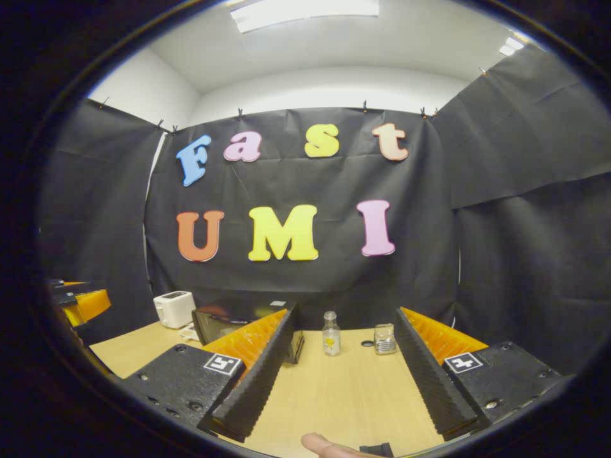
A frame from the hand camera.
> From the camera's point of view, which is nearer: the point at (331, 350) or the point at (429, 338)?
The point at (429, 338)
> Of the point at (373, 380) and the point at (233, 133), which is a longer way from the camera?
The point at (233, 133)
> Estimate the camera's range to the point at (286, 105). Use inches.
About 45.4 inches
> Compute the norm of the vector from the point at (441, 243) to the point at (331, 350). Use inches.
About 32.4 inches
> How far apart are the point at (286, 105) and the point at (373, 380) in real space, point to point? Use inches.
About 65.1 inches
